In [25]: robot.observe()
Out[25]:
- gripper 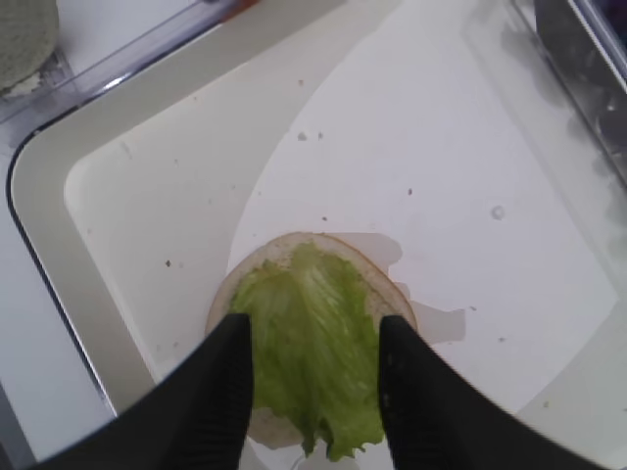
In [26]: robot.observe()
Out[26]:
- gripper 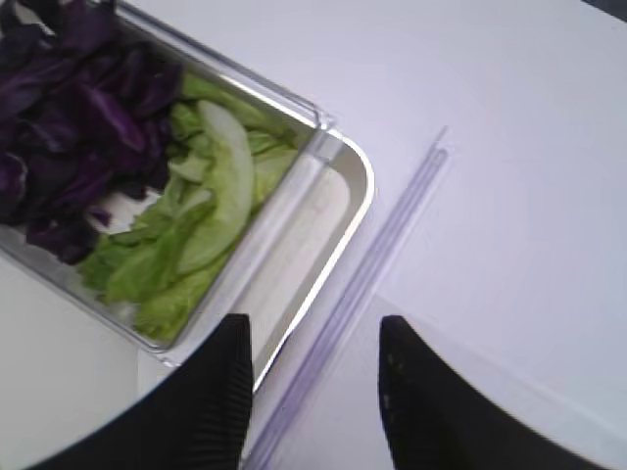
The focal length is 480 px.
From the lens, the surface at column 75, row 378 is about 249 millimeters away.
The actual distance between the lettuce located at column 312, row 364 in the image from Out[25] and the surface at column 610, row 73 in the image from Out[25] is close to 149 millimeters.
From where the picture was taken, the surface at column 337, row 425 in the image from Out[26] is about 244 millimeters away.
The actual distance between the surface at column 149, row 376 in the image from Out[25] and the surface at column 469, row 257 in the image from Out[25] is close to 154 millimeters.
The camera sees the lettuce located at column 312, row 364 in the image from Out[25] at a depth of 182 millimeters.
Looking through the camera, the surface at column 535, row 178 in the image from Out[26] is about 278 millimeters away.
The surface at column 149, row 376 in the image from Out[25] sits 220 millimeters from the camera.
